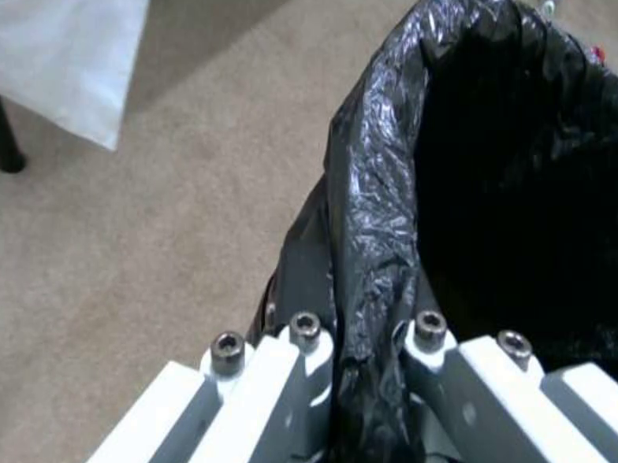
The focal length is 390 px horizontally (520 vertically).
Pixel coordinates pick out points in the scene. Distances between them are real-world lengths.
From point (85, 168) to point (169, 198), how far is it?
0.11 metres

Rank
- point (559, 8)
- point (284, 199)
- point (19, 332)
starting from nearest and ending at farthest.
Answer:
1. point (19, 332)
2. point (284, 199)
3. point (559, 8)

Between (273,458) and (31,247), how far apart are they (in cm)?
49.9

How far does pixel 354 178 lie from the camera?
105mm

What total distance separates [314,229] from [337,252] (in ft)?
0.07

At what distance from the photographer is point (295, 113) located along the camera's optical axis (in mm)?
680

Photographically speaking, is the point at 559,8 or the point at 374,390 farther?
the point at 559,8

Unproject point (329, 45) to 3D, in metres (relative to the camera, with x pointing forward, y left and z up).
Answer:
(0.790, -0.041, 0.286)

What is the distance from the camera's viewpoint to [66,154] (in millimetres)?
515

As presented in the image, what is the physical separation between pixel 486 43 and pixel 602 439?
0.12 meters

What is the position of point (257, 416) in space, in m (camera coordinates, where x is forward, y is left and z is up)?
(0.068, 0.009, -0.024)

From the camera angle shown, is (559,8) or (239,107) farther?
(559,8)

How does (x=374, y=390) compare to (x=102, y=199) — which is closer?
(x=374, y=390)

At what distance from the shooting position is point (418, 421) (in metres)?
0.09

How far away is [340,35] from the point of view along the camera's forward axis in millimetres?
816

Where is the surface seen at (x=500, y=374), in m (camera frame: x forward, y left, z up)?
(0.072, -0.036, -0.020)

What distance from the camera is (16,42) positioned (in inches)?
10.72

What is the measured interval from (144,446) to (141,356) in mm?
419

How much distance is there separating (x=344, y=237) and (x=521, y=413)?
5.0cm

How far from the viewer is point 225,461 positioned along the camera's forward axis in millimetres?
60

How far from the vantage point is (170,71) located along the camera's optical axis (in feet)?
2.07

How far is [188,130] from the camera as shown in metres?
0.59

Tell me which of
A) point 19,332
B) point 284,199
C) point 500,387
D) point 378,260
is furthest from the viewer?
point 284,199
